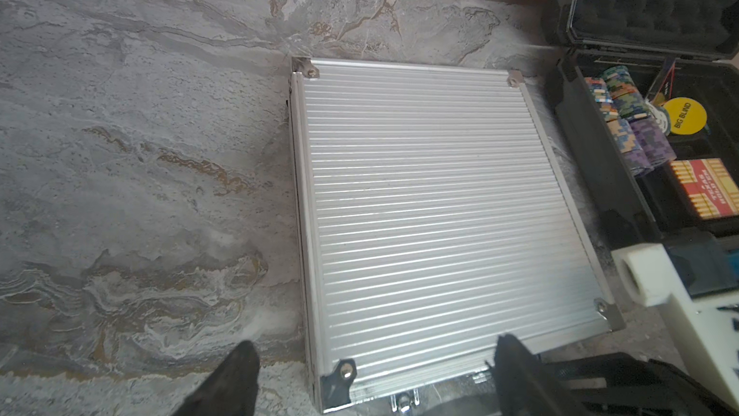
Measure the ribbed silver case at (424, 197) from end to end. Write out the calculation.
Actual size: about 19.8 cm
Edges: (388, 63), (471, 372)
Size in pixels = sqrt((471 - 388)^2 + (372 - 63)^2) = 320 px
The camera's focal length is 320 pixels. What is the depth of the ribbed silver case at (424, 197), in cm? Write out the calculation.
Depth = focal length * actual size / size in pixels = 320 * 19.8 / 320 = 19.8 cm
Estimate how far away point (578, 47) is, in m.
0.360
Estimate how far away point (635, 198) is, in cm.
28.6
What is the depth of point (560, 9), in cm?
35.2
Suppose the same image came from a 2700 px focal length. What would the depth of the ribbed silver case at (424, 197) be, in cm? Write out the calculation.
Depth = focal length * actual size / size in pixels = 2700 * 19.8 / 320 = 167.1 cm
